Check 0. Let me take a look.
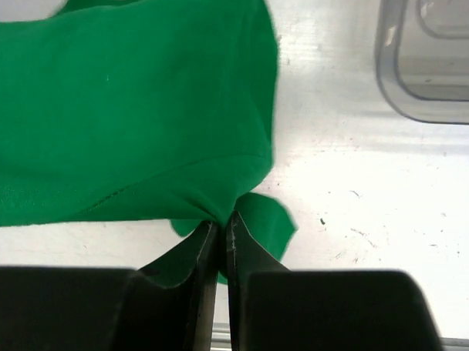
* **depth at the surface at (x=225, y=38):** 0.261 m
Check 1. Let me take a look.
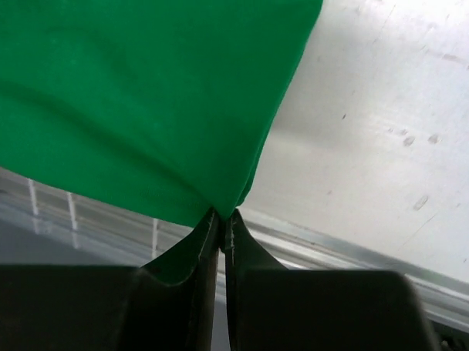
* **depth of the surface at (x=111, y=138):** 0.217 m
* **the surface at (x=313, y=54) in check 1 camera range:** 0.201 m
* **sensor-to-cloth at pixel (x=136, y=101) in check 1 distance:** 0.218 m
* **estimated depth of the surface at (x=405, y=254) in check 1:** 0.250 m
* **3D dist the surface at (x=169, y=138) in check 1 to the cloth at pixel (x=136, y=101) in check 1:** 0.035 m
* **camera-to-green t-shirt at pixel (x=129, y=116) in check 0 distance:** 0.268 m
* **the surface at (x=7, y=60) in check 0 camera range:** 0.261 m
